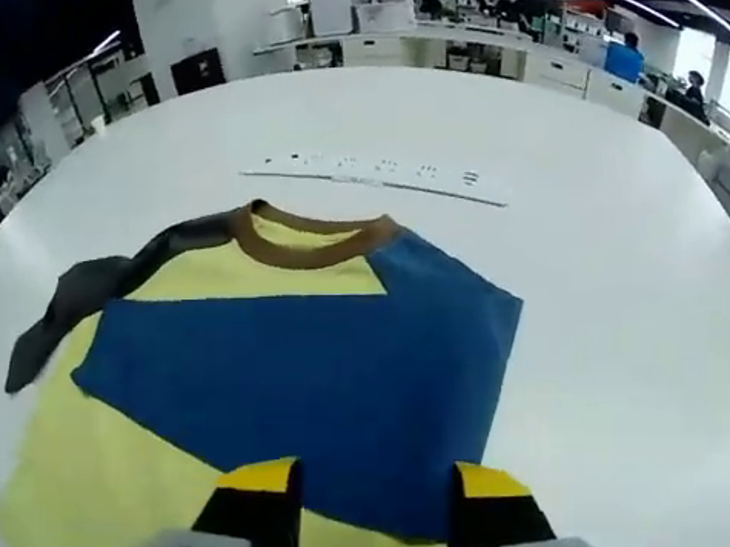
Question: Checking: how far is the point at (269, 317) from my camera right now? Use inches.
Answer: 7.6 inches.

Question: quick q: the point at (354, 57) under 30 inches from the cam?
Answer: No.

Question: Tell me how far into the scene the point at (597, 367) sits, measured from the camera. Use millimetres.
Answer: 155 millimetres.

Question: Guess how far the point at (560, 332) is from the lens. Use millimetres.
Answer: 176 millimetres.

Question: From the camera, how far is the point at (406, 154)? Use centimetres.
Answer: 33.6 centimetres.

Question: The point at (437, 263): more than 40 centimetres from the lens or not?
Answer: No.

